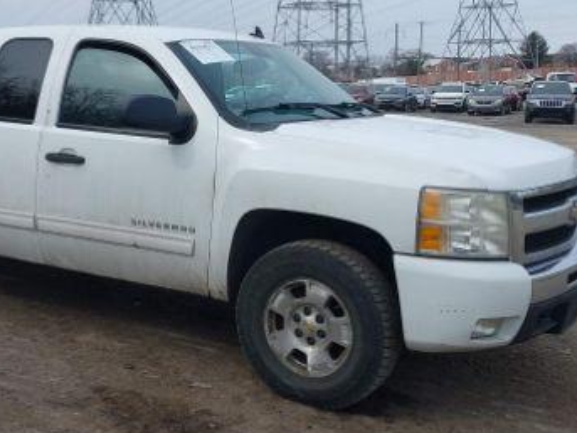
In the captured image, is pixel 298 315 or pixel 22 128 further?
pixel 22 128

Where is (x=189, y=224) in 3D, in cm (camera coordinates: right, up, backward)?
(-51, -4, -492)

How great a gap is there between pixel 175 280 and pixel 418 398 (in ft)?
4.54

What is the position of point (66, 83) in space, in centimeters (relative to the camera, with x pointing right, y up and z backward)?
(-129, 77, -546)

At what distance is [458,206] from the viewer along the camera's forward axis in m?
4.28

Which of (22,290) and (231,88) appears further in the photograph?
(22,290)

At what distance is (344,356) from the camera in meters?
4.53

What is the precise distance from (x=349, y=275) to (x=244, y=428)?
0.85 meters

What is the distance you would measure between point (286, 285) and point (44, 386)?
1.34 metres

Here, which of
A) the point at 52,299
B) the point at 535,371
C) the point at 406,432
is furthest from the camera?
the point at 52,299

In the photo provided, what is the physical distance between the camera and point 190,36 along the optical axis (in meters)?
5.51

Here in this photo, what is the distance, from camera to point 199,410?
4582 mm

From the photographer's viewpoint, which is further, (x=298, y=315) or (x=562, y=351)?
(x=562, y=351)

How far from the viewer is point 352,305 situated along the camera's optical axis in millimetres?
4447

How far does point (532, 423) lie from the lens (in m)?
4.68

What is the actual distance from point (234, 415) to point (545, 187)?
1.81m

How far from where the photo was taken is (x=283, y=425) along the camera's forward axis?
4.44 m

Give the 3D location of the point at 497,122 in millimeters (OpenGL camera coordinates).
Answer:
(8216, 3735, -38897)

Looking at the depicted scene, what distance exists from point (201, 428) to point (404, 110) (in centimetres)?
4244

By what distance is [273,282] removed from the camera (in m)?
4.66

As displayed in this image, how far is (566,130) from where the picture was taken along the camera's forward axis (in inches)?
1264

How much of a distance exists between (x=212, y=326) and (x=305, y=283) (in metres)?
1.52

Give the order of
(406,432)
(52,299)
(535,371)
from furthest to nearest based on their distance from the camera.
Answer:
(52,299) → (535,371) → (406,432)
